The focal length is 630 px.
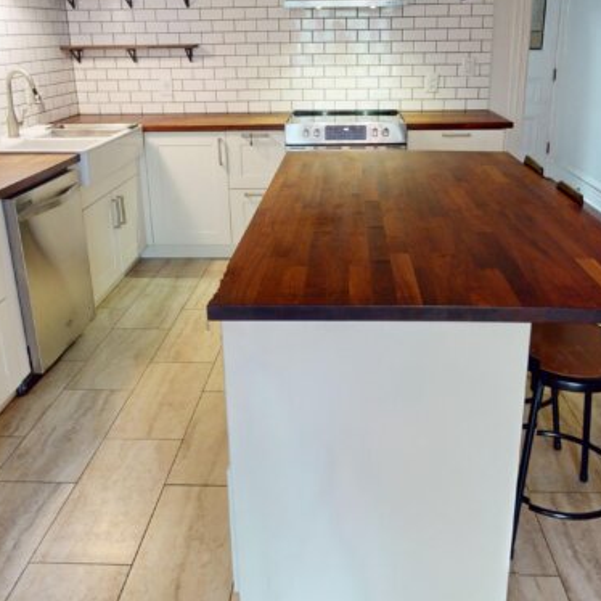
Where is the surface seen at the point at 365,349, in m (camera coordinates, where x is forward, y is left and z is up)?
(1.38, -0.14, -0.10)

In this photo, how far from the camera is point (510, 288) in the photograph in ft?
4.34

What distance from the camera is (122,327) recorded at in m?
3.37

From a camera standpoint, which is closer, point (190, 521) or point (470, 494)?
point (470, 494)

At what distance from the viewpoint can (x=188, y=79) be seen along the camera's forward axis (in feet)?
14.1

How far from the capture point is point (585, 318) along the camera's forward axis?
1.22m

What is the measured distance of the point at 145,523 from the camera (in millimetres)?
2073

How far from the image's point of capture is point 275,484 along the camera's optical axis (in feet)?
4.99

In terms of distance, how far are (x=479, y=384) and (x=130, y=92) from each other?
373 centimetres

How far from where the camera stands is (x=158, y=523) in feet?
6.79

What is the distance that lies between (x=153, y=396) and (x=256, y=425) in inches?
54.6

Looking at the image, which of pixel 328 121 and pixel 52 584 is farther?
pixel 328 121

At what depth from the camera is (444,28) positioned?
13.3ft

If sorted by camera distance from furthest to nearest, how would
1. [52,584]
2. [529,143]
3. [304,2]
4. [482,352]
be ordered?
1. [529,143]
2. [304,2]
3. [52,584]
4. [482,352]

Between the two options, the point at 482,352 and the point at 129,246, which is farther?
the point at 129,246

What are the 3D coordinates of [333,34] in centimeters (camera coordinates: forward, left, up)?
(411, -22, 179)

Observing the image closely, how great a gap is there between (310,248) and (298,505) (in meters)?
0.61

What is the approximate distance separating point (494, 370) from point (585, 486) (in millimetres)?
1033

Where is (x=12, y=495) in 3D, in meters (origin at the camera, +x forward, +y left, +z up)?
(2.20, 0.95, -0.64)

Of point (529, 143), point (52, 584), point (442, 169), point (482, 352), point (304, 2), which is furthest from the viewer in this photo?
point (529, 143)

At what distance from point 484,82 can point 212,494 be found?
3300 millimetres

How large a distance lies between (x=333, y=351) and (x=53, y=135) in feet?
9.62

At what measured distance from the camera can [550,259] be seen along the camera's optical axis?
58.3 inches
